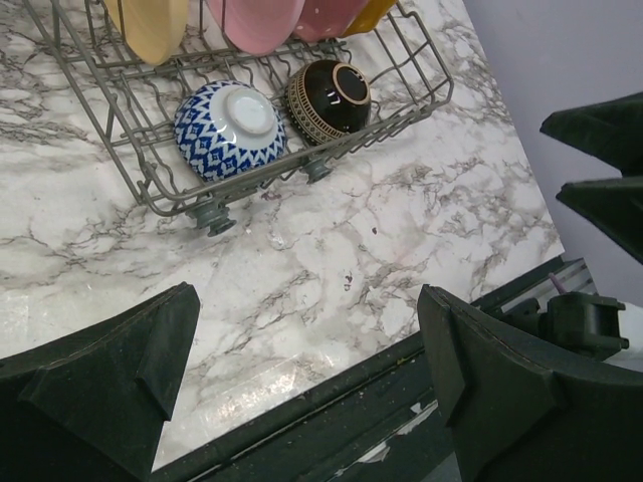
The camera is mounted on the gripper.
The estimated depth of the blue patterned bowl at (229, 129) from the camera is 36.4 cm.
Along the optical axis, pixel (331, 18) lies beyond pixel (216, 417) by 11.7 cm.
Ranking pixel (450, 399) and pixel (281, 374) by depth, the farther comes out as pixel (281, 374).
Measured in 3D, the distance from pixel (205, 56) to pixel (450, 399) is 44.8 cm.
Given the brown bowl at (329, 100) and pixel (585, 139), the farther one from the lens is the brown bowl at (329, 100).
